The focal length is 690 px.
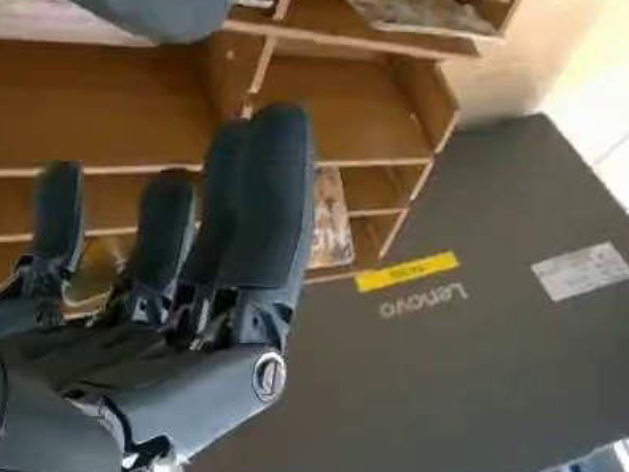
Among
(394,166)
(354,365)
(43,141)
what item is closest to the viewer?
(43,141)

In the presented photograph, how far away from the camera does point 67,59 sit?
228 millimetres

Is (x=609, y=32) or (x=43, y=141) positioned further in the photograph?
(x=609, y=32)

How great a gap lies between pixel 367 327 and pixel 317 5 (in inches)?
10.20

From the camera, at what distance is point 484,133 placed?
563mm

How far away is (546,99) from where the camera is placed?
1.889 ft

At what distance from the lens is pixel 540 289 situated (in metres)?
0.481

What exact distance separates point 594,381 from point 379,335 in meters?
0.131

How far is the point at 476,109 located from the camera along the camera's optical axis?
1.781ft

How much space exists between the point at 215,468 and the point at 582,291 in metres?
0.268

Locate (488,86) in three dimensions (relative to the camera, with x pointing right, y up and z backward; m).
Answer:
(0.124, 0.109, -0.518)

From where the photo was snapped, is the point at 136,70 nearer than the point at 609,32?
Yes

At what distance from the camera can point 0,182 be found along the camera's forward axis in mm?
224

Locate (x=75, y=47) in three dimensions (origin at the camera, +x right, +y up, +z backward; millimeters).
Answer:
(-84, 67, -233)

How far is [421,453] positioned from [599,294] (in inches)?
6.76

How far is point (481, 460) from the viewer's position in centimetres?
41.0

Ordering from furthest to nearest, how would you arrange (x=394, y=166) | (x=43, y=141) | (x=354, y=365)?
(x=354, y=365), (x=394, y=166), (x=43, y=141)

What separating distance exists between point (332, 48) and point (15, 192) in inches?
5.70

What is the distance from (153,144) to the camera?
0.229 meters

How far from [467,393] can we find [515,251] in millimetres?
116

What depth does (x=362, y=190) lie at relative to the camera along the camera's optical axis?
1.007 ft

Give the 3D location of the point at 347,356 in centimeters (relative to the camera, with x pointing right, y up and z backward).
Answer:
(1.9, -7.5, -43.8)

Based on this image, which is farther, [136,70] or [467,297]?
[467,297]
